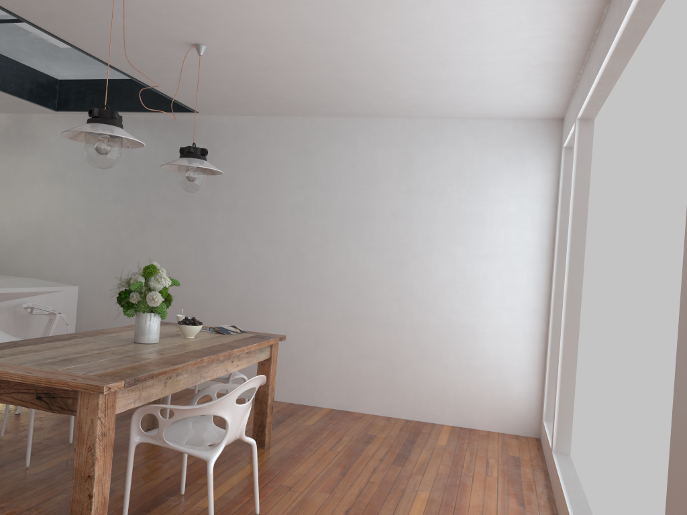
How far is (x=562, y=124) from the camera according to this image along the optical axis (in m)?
4.66

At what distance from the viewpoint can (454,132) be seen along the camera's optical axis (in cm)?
488

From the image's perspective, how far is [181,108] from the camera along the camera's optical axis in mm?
5379

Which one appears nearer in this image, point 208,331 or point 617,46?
point 617,46

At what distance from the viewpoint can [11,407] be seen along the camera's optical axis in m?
4.39

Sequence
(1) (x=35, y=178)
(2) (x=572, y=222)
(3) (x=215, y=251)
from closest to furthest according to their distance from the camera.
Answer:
(2) (x=572, y=222) < (3) (x=215, y=251) < (1) (x=35, y=178)

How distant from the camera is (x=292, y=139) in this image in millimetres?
5241

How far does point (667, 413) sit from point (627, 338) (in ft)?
2.46

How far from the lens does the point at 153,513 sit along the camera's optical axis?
2.81 metres

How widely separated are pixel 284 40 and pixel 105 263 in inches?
128

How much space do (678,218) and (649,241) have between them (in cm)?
32

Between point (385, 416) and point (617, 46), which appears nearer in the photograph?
point (617, 46)

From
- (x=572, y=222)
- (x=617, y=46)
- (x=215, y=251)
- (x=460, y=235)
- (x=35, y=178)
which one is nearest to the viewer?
(x=617, y=46)

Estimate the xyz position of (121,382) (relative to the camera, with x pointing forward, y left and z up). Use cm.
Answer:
(228, 85, -48)

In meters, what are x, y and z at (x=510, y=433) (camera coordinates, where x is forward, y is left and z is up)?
(4.70, -1.32, -1.39)

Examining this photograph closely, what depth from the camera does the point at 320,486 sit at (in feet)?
10.8

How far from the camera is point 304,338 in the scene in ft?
16.9

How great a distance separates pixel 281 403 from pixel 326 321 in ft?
2.65

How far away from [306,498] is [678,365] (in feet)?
7.57

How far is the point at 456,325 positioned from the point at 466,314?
0.39 ft

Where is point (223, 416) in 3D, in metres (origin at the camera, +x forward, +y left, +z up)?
(2.59, 0.52, -0.69)

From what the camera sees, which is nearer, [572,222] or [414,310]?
[572,222]

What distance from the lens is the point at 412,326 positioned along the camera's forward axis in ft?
16.1
